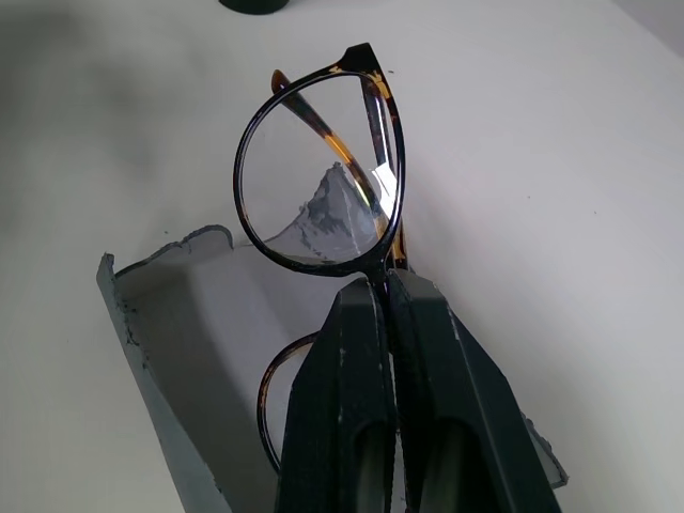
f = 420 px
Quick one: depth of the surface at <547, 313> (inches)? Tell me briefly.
The range from the camera to the surface at <547, 313> is 8.4in.
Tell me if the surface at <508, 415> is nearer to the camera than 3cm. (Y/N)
N
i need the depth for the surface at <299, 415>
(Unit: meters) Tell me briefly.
The range from the camera to the surface at <299, 415> is 0.062m.
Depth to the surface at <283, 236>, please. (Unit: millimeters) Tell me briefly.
The distance from the camera to the surface at <283, 236> is 135mm.
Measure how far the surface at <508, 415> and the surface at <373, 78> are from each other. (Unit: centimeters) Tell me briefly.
The 3D distance between the surface at <508, 415> and the surface at <373, 78> comes to 8.4cm.
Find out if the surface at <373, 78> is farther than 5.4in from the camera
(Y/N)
N
